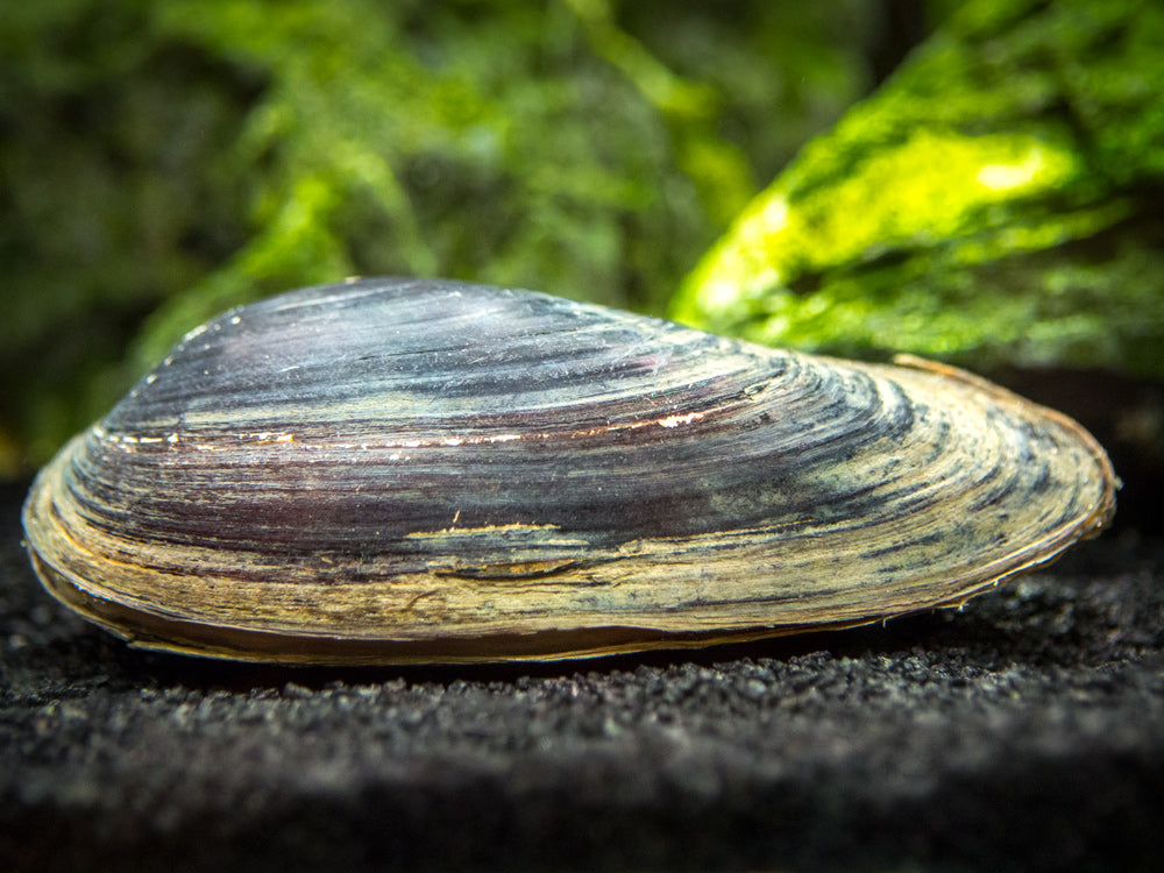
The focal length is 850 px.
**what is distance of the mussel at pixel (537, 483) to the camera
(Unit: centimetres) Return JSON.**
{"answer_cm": 5.6}

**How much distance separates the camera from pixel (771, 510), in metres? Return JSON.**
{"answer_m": 0.056}

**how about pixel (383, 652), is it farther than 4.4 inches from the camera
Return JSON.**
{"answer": false}

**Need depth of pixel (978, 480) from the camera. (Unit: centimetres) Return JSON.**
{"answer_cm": 5.9}

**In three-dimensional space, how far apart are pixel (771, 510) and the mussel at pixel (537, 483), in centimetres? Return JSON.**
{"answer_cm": 1.6}

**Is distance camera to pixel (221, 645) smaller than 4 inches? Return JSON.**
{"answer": true}

